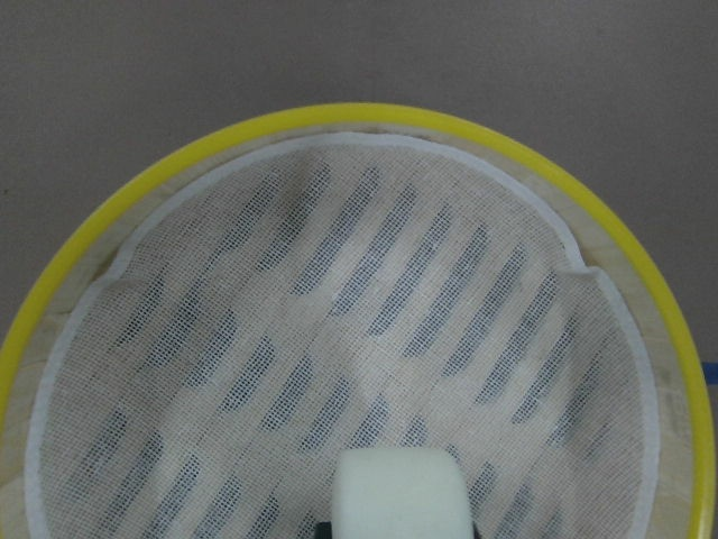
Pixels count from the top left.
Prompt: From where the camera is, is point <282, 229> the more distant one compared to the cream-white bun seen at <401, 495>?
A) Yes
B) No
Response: A) Yes

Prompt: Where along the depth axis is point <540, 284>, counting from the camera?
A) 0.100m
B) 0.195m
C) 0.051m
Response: B) 0.195m

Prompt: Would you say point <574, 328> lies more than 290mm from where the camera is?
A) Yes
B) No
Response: B) No

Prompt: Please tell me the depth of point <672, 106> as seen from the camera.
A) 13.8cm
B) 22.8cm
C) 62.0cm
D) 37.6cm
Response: B) 22.8cm

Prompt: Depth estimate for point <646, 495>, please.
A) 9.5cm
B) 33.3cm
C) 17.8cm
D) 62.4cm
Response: C) 17.8cm

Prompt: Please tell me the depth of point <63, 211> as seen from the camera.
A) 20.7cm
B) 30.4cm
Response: A) 20.7cm

